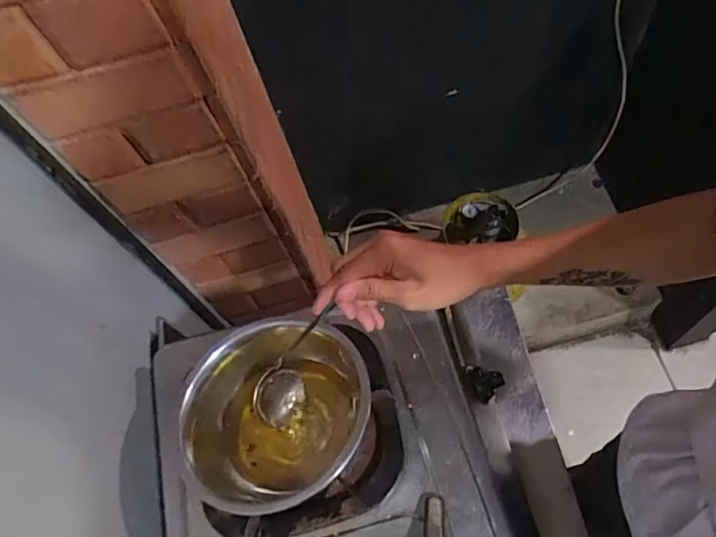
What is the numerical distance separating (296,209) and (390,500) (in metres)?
0.947

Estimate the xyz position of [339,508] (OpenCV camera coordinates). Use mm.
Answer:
(-18, 241, 520)

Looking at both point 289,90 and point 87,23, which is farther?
point 289,90

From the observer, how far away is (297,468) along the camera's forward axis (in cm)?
52.7

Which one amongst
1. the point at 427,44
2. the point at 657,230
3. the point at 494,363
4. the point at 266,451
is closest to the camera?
the point at 657,230

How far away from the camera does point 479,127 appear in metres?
1.375

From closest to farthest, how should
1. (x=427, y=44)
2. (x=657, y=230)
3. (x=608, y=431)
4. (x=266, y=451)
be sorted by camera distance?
(x=657, y=230) < (x=266, y=451) < (x=427, y=44) < (x=608, y=431)

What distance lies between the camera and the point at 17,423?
0.513 metres

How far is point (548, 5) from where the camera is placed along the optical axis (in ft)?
3.282

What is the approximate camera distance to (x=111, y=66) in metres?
0.577

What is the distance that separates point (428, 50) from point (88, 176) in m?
0.697

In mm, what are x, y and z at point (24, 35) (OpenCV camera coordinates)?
(-289, -202, 538)

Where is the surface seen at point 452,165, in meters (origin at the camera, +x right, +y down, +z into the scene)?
(0.277, -0.292, 1.537)

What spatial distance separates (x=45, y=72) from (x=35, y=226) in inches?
5.80

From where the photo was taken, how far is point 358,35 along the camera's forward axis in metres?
1.108

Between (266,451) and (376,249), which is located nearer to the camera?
(376,249)

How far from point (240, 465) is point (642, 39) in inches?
47.47

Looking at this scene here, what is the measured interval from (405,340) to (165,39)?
38.3cm

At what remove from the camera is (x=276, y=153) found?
1261 millimetres

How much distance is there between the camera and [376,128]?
1.429 metres

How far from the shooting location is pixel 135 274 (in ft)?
2.440

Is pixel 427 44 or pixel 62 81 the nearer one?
pixel 62 81

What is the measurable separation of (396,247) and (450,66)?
0.839m
